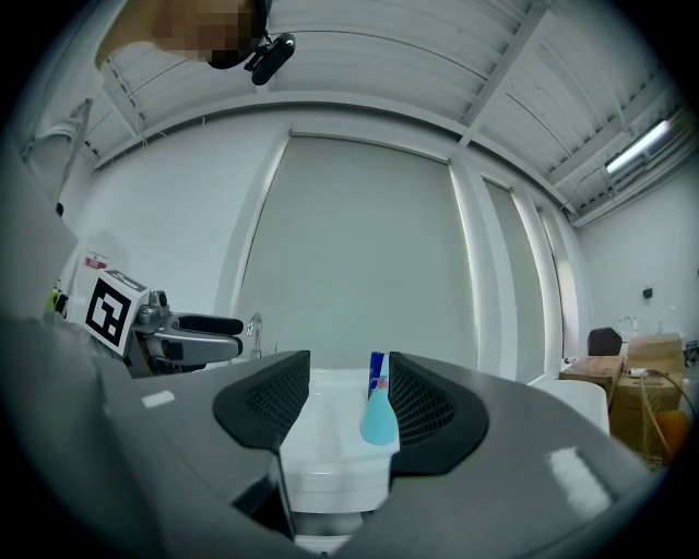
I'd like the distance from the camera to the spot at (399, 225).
Approx. 104.4 centimetres.
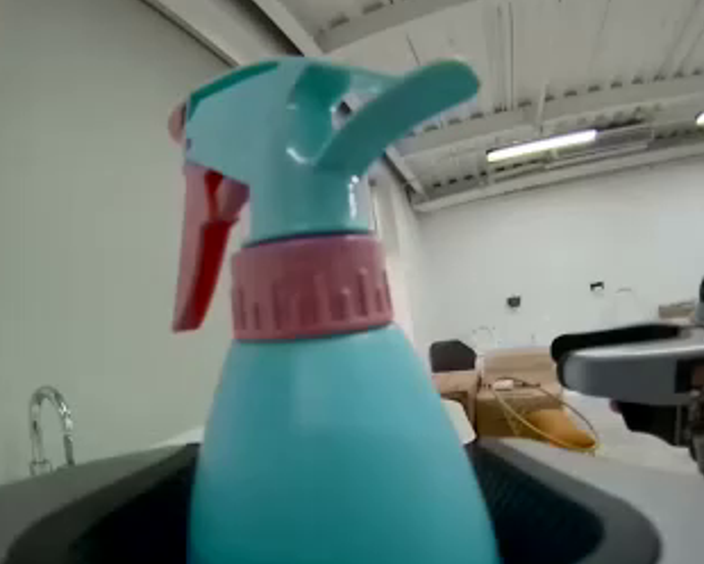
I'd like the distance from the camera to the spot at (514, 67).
Approx. 226.7 centimetres.
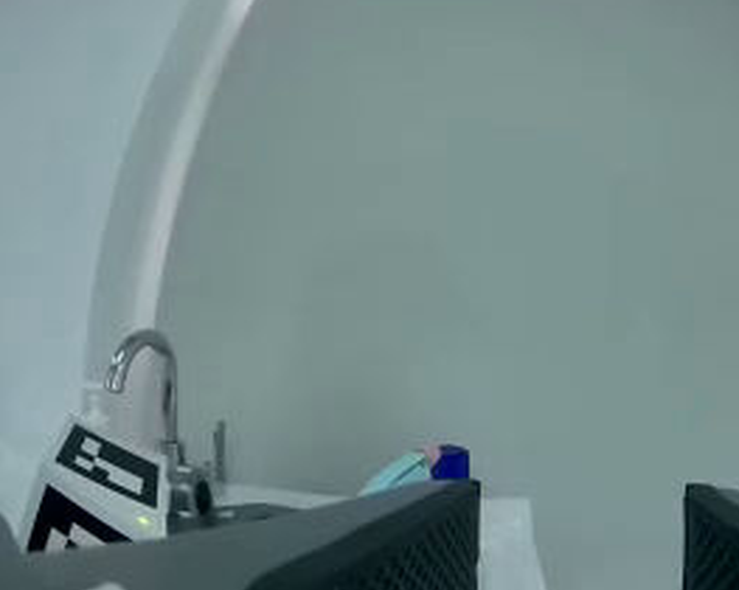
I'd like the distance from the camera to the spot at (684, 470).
Approx. 57.1 centimetres.
